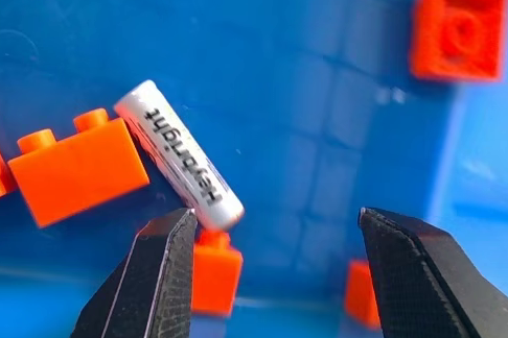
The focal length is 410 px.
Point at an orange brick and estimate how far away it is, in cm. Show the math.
Pixel: (76, 171)
Opposite edges: (20, 187), (132, 141)
Size in pixels = sqrt((132 - 20)**2 + (187 - 141)**2) = 121 px
Physical size ~ 3.2 cm
Distance from the camera = focal length * physical size / size in pixels = 410 * 3.2 / 121 = 10.8 cm
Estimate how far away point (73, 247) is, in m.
0.126
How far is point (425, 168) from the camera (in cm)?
15.3
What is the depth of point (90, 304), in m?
0.068
